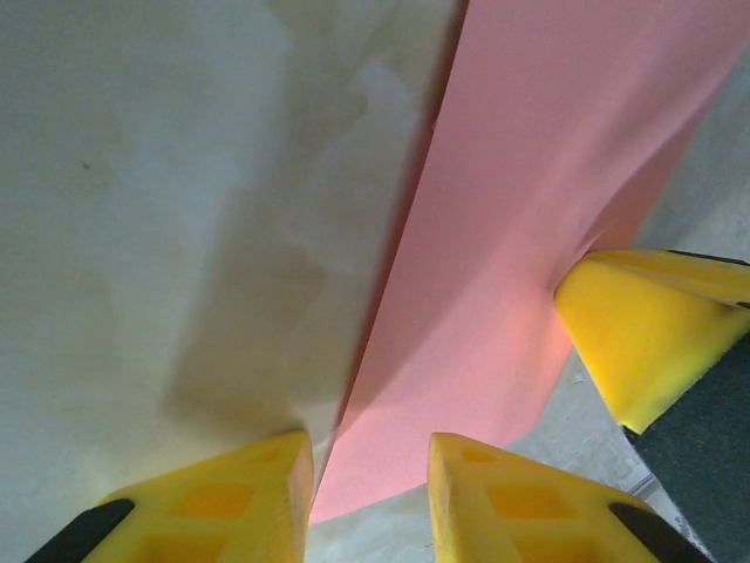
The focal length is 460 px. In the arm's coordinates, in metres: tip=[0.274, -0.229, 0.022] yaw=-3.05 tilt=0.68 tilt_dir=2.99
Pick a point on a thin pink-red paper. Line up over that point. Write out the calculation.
Thin pink-red paper: at (577, 100)
Going straight down, the gripper lands at: (346, 426)
Error right in the image ~ 0.056 m
Error up in the image ~ 0.060 m
Image right, in the arm's axes = (cos(yaw), sin(yaw)) = (cos(-3.05), sin(-3.05)) = (-0.996, -0.091)
Image up, in the arm's axes = (-sin(yaw), cos(yaw)) = (0.091, -0.996)
Move = error right * image right + error up * image up = 0.056 * (-0.996, -0.091) + 0.060 * (0.091, -0.996) = (-0.050, -0.065) m
Goal = tip + move = (0.274, -0.229) + (-0.050, -0.065) = (0.224, -0.294) m
Length of the move = sqrt((-0.050)**2 + (-0.065)**2) = 0.082 m
Lined up before moving (within 0.02 m)? 0.082 >= 0.02, so no
